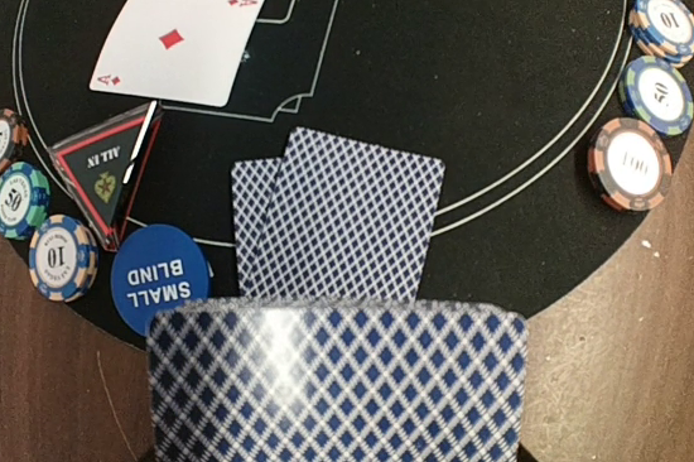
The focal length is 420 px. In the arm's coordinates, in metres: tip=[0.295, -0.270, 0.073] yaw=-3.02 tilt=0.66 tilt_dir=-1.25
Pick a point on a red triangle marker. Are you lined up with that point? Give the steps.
Red triangle marker: at (109, 171)
Going straight down, the gripper lands at: (337, 424)
Error right in the image: about -0.114 m
Error up in the image: about 0.084 m
Image right, in the arm's axes = (cos(yaw), sin(yaw)) = (cos(-3.02), sin(-3.02)) = (-0.993, -0.121)
Image up, in the arm's axes = (-sin(yaw), cos(yaw)) = (0.121, -0.993)
Move = error right * image right + error up * image up = -0.114 * (-0.993, -0.121) + 0.084 * (0.121, -0.993) = (0.123, -0.070) m
Goal = tip + move = (0.295, -0.270) + (0.123, -0.070) = (0.418, -0.340) m
Length of the move = sqrt(0.123^2 + (-0.070)^2) = 0.142 m
Lined up (within 0.02 m)? 0.142 >= 0.02, so no
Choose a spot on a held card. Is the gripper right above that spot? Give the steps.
Held card: at (335, 400)
Going straight down, the gripper lands at: (337, 424)
Error right in the image: about 0.007 m
Error up in the image: about 0.017 m
Image right, in the arm's axes = (cos(yaw), sin(yaw)) = (cos(-3.02), sin(-3.02)) = (-0.993, -0.121)
Image up, in the arm's axes = (-sin(yaw), cos(yaw)) = (0.121, -0.993)
Move = error right * image right + error up * image up = 0.007 * (-0.993, -0.121) + 0.017 * (0.121, -0.993) = (-0.005, -0.018) m
Goal = tip + move = (0.295, -0.270) + (-0.005, -0.018) = (0.290, -0.288) m
Length of the move = sqrt((-0.005)^2 + (-0.018)^2) = 0.019 m
Lined up (within 0.02 m)? 0.019 < 0.02, so yes
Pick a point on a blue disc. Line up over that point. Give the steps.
Blue disc: at (159, 274)
Going straight down, the gripper lands at: (337, 424)
Error right in the image: about -0.083 m
Error up in the image: about 0.038 m
Image right, in the arm's axes = (cos(yaw), sin(yaw)) = (cos(-3.02), sin(-3.02)) = (-0.993, -0.121)
Image up, in the arm's axes = (-sin(yaw), cos(yaw)) = (0.121, -0.993)
Move = error right * image right + error up * image up = -0.083 * (-0.993, -0.121) + 0.038 * (0.121, -0.993) = (0.087, -0.028) m
Goal = tip + move = (0.295, -0.270) + (0.087, -0.028) = (0.382, -0.298) m
Length of the move = sqrt(0.087^2 + (-0.028)^2) = 0.091 m
Lined up before the move (within 0.02 m)? 0.091 >= 0.02, so no
